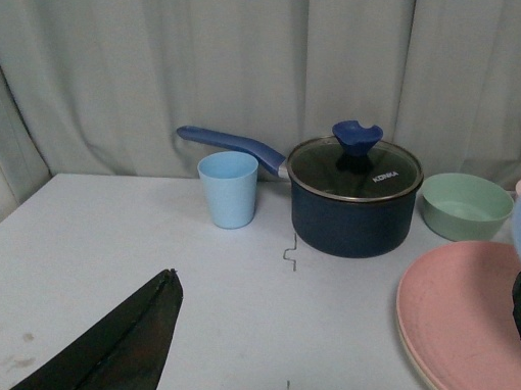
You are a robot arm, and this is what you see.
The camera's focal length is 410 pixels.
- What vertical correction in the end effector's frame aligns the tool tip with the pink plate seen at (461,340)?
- 249 millimeters down
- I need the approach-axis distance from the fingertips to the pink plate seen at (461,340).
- 183 millimeters
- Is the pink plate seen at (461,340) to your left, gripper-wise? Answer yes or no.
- no
